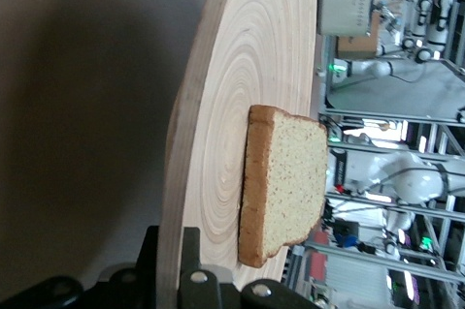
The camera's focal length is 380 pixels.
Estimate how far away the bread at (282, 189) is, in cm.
28.0
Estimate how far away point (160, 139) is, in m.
0.278
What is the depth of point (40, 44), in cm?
16.3
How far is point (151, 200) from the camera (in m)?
0.272
